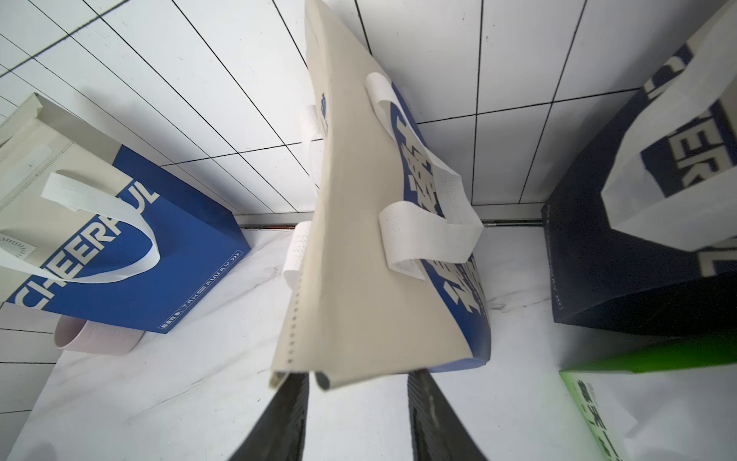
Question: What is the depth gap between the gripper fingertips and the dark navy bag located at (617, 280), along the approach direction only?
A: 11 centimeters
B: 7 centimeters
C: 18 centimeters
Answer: B

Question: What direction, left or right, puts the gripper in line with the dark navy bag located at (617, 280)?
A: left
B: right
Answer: B

